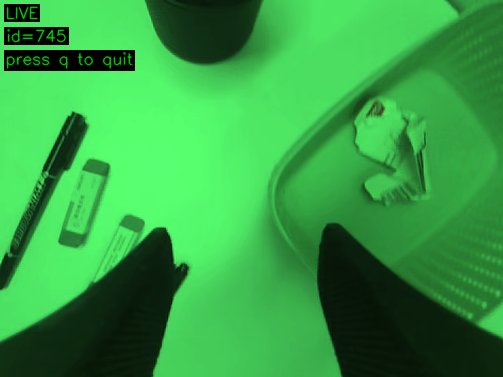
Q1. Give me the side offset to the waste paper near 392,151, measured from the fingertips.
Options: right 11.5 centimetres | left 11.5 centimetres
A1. right 11.5 centimetres

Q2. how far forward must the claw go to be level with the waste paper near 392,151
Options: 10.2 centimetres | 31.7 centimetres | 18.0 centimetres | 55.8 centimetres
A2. 18.0 centimetres

